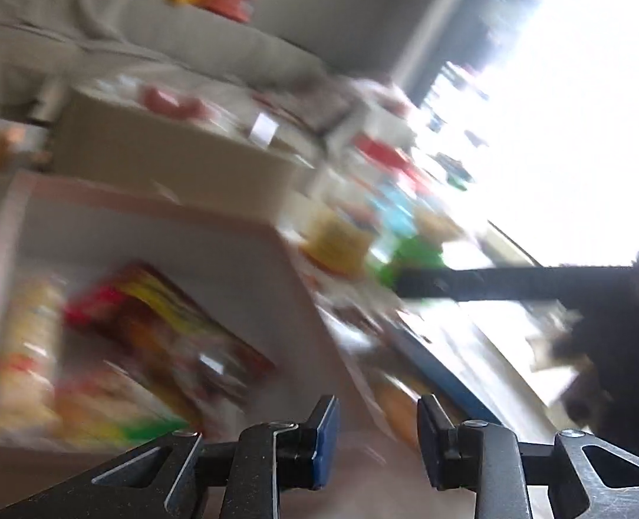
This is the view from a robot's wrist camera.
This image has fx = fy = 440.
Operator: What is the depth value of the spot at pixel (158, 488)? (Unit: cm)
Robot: 7cm
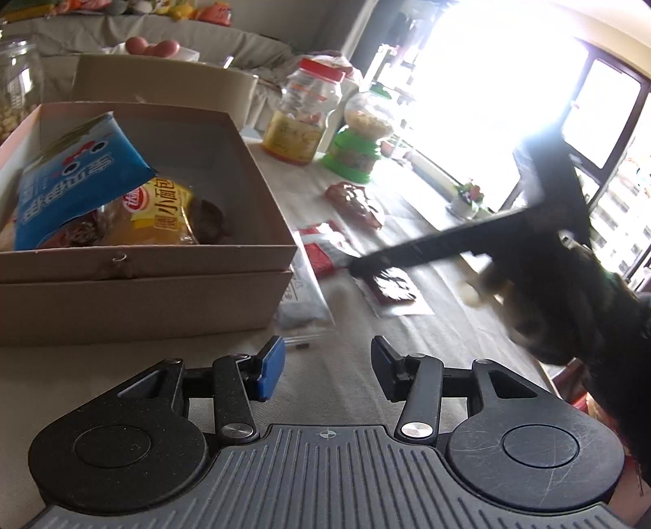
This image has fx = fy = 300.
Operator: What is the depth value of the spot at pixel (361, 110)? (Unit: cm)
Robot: 41cm
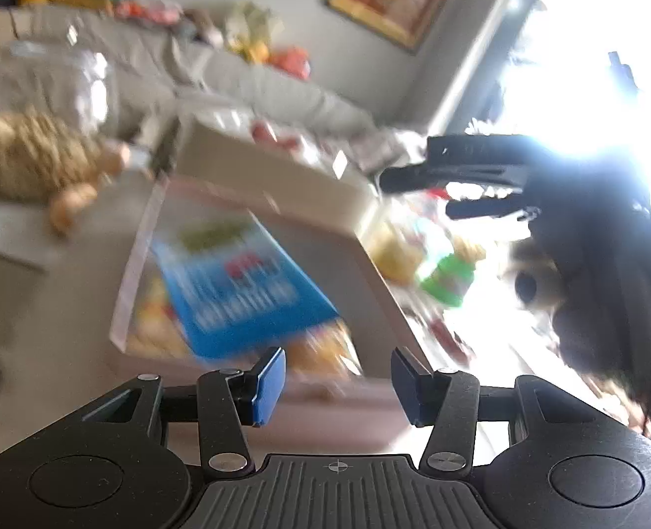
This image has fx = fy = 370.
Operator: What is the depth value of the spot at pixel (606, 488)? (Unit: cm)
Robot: 4cm
